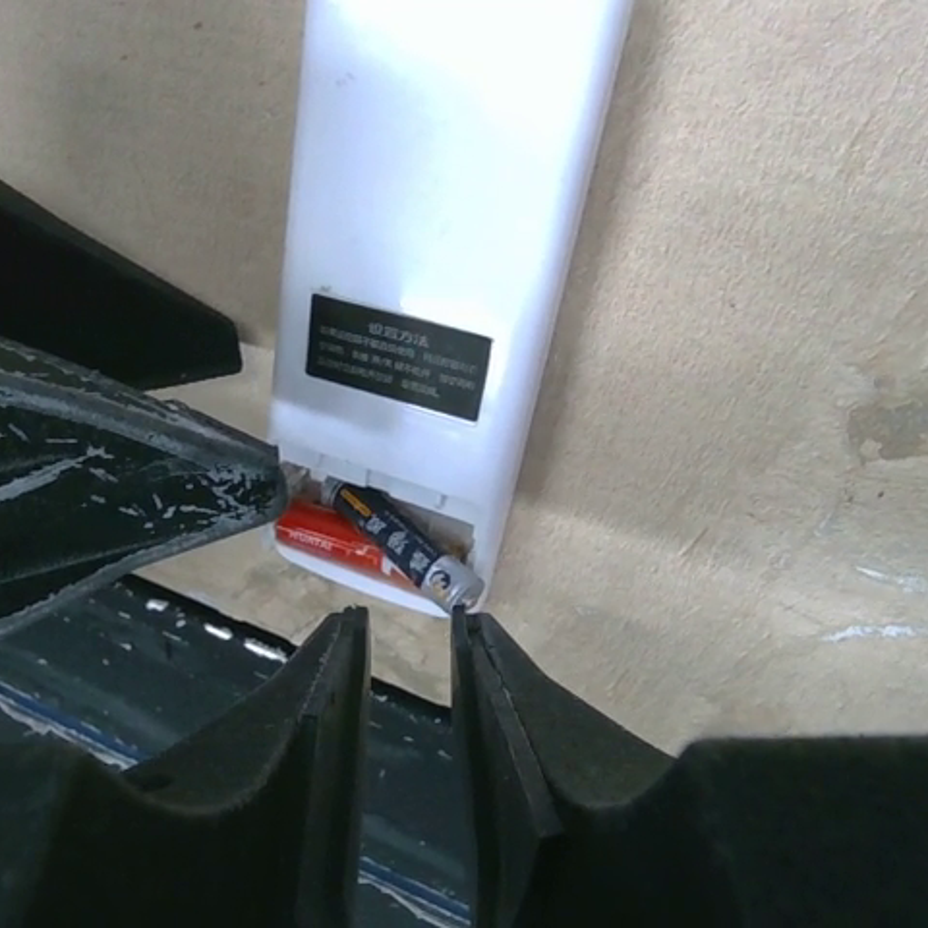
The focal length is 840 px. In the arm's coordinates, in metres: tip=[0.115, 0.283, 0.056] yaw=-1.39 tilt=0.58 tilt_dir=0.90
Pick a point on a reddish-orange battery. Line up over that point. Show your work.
Reddish-orange battery: pixel (312, 530)
Going straight down, the gripper lands at: (461, 561)
Error right in the image: about -0.037 m
Error up in the image: about -0.002 m
Image right, in the arm's axes = (cos(yaw), sin(yaw)) = (cos(-1.39), sin(-1.39)) = (0.180, -0.984)
Image up, in the arm's axes = (-sin(yaw), cos(yaw)) = (0.984, 0.180)
Move = error right * image right + error up * image up = -0.037 * (0.180, -0.984) + (-0.002) * (0.984, 0.180) = (-0.009, 0.036) m
Target = tip + move = (0.115, 0.283) + (-0.009, 0.036) = (0.106, 0.319) m
Distance to move = sqrt((-0.009)^2 + 0.036^2) = 0.037 m
Lined up before moving (within 0.02 m)? 0.037 >= 0.02, so no
